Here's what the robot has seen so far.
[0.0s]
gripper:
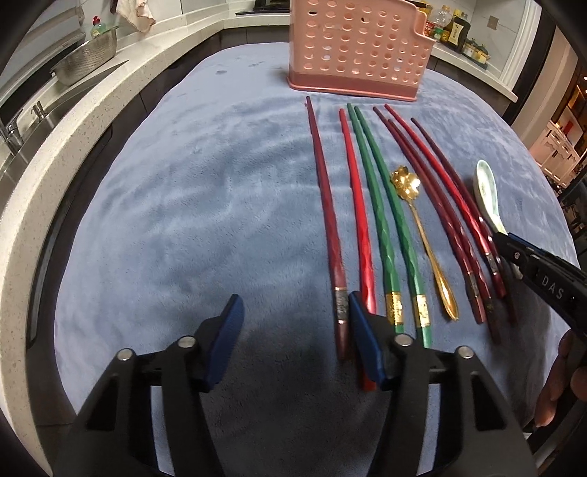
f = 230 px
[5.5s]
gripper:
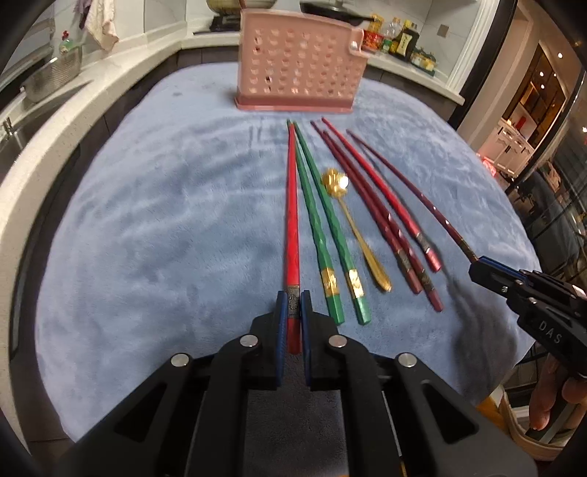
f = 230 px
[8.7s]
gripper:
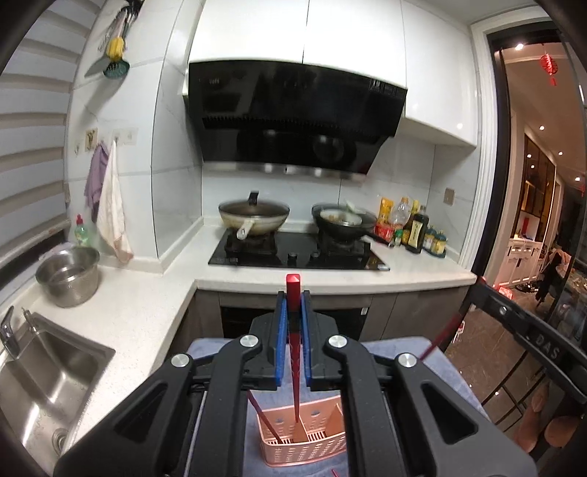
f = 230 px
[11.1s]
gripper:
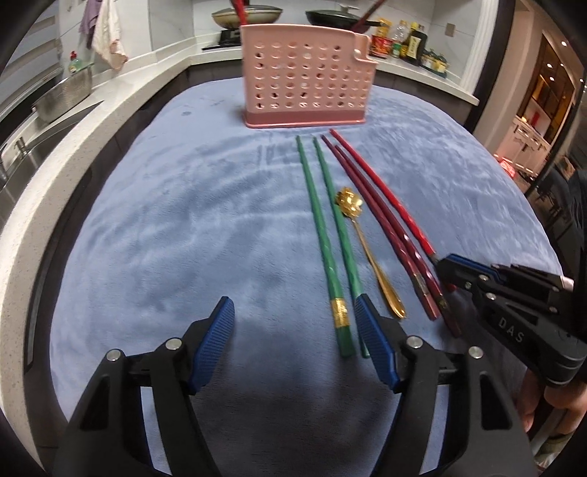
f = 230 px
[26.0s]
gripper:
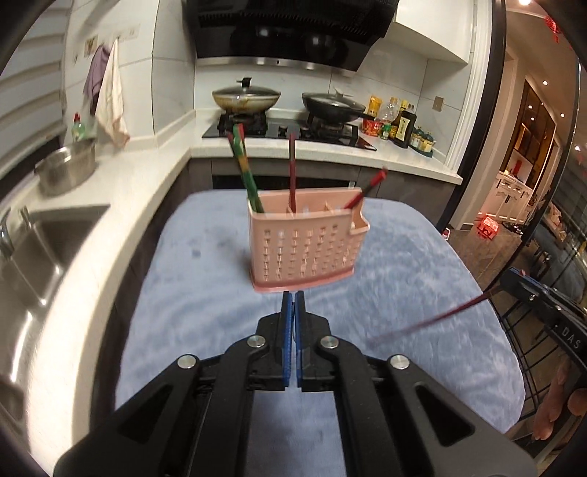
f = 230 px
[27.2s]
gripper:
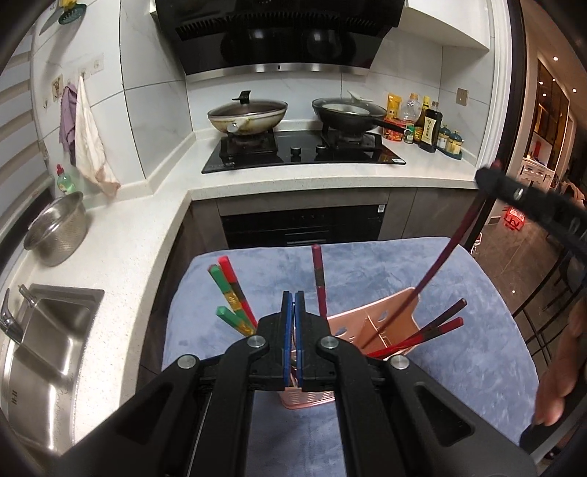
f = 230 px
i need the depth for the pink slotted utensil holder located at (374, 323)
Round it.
~26 cm

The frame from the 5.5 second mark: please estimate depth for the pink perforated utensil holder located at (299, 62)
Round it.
~23 cm

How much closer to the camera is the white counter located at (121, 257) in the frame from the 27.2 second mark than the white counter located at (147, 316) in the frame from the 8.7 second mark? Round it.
9 cm

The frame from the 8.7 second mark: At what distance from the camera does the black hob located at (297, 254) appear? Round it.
~101 cm

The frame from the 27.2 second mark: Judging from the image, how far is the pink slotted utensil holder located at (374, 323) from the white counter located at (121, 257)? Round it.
~53 cm

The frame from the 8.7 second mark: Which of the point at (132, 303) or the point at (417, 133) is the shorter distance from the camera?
the point at (132, 303)

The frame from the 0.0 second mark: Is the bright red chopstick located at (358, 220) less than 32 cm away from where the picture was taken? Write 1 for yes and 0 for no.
1

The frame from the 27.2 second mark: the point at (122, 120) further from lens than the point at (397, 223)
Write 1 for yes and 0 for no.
0

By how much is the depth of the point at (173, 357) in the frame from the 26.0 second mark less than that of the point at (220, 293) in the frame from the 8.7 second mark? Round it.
52 cm

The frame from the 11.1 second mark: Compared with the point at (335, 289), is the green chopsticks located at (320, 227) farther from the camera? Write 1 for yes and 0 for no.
1

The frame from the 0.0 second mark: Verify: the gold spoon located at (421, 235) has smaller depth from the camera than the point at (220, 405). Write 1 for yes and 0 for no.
0

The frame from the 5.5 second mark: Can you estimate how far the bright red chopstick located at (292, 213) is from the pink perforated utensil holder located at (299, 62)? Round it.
~22 cm

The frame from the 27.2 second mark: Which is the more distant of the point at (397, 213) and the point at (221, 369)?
the point at (397, 213)

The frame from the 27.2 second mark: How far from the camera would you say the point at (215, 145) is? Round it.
~94 cm

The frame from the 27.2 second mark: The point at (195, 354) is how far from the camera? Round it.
~32 cm

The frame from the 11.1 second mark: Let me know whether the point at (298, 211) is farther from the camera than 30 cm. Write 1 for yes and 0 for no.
0

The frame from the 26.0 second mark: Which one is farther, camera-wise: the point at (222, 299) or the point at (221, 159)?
the point at (221, 159)

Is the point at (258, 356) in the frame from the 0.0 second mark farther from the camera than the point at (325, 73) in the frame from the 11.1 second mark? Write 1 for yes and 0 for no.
0

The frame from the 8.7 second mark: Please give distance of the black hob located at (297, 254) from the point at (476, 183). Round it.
~104 cm

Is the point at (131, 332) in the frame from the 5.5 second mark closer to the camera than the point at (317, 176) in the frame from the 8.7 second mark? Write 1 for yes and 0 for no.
1

